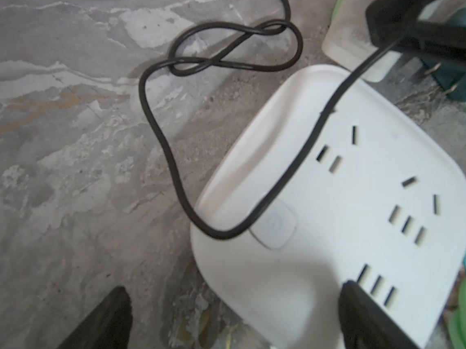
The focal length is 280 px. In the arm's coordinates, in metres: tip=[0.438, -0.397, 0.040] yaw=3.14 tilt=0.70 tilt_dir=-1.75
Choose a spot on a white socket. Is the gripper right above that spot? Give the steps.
White socket: at (337, 196)
Where the gripper would land: (232, 299)
Offset right in the picture ≈ 0.039 m
Offset up in the picture ≈ 0.032 m
Picture right, in the arm's axes = (cos(yaw), sin(yaw)) = (cos(3.14), sin(3.14)) = (-1.000, 0.002)
Picture up, in the arm's axes = (-sin(yaw), cos(yaw)) = (-0.002, -1.000)
Move = offset right × picture right + offset up × picture up = 0.039 × (-1.000, 0.002) + 0.032 × (-0.002, -1.000) = (-0.039, -0.032) m
Target = tip + move = (0.438, -0.397) + (-0.039, -0.032) = (0.399, -0.429) m
Length of the move = √((-0.039)² + (-0.032)²) = 0.050 m
Lined up (within 0.02 m)? 0.050 ≥ 0.02, so no
